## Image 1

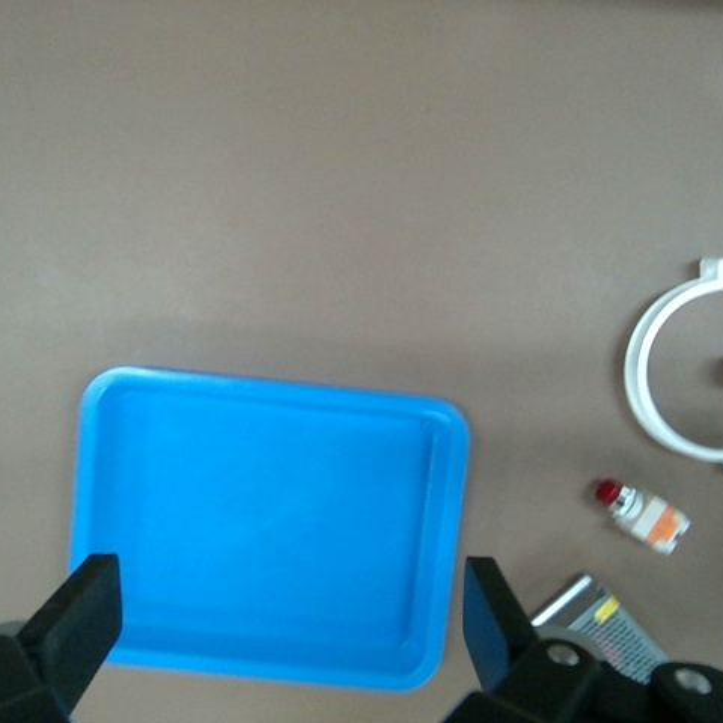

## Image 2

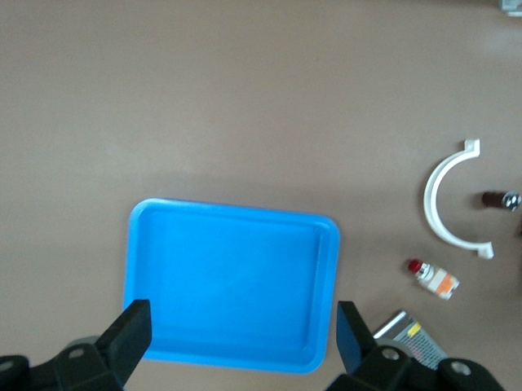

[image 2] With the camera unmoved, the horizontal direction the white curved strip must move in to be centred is left.
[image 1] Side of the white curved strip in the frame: right.
